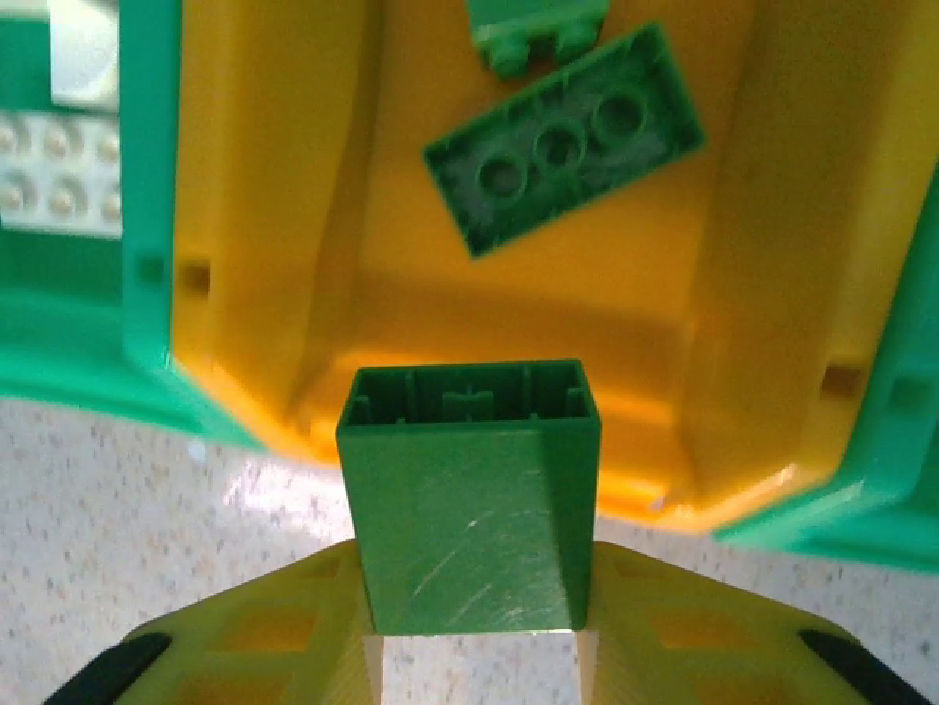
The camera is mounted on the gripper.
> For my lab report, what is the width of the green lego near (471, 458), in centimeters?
3.1 cm.
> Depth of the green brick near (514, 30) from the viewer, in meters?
0.130 m.
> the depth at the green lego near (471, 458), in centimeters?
6.8 cm.
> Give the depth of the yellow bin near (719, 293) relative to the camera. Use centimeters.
15.2 cm.
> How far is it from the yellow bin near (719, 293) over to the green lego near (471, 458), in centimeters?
11.0 cm.
